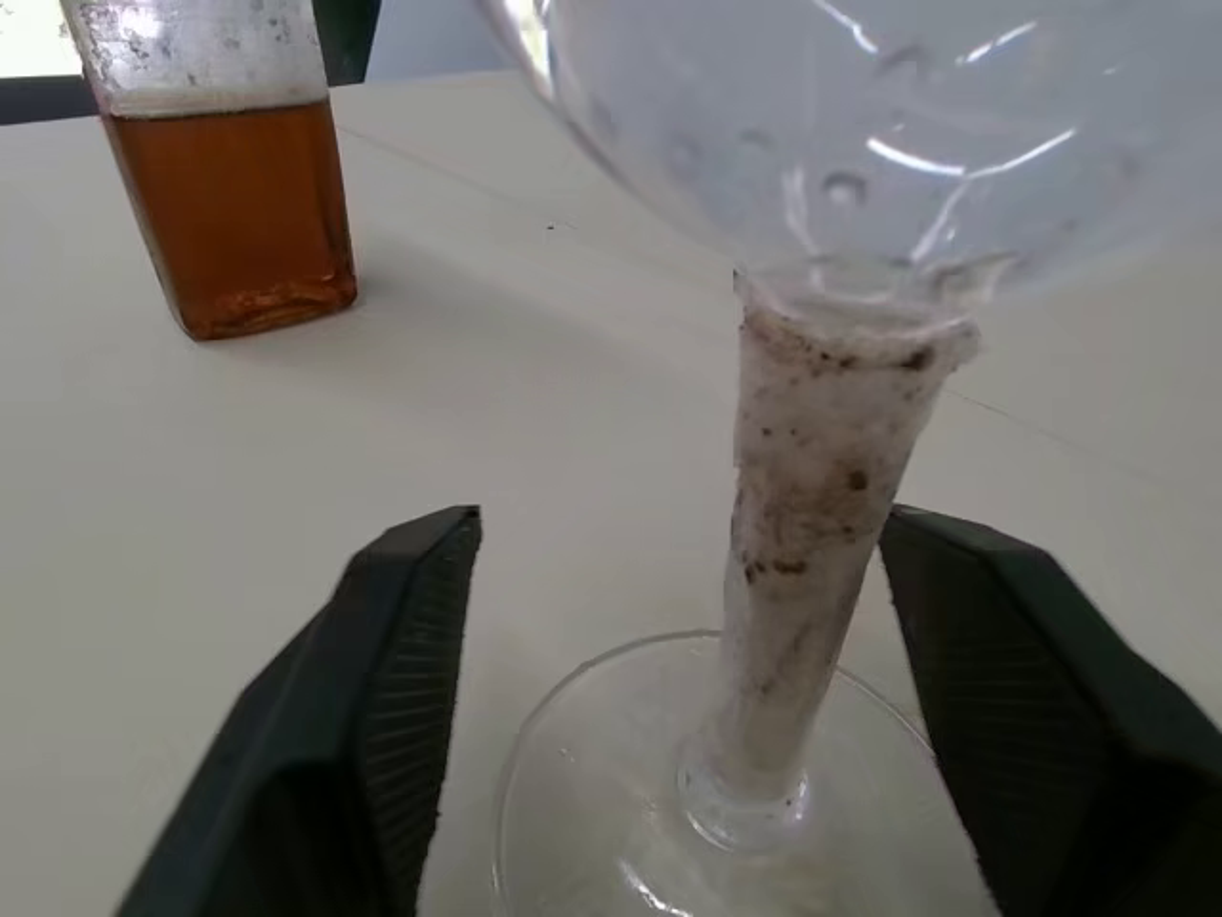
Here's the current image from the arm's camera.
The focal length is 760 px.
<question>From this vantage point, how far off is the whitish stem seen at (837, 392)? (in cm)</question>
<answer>Roughly 6.1 cm.</answer>
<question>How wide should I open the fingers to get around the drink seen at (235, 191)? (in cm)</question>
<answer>Best guess: 5.4 cm.</answer>
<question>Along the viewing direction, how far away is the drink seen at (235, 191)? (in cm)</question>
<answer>About 20.5 cm from the camera.</answer>
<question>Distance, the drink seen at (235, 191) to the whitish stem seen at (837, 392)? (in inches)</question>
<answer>Around 7.8 in.</answer>
